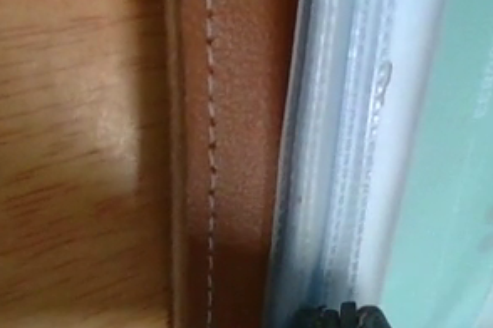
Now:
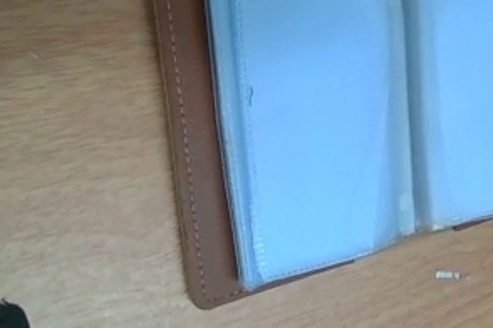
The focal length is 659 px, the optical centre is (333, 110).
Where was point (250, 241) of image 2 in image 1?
out of view
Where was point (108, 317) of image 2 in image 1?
out of view
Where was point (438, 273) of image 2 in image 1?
out of view
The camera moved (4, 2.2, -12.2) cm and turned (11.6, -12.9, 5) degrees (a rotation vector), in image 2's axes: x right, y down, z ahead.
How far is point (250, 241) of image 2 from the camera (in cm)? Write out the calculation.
Match in image 1: out of view, so can't triangulate
Depth by eye ≈ 20.0 cm
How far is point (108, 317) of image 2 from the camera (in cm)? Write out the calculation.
Match in image 1: out of view, so can't triangulate
Depth by eye ≈ 18.9 cm
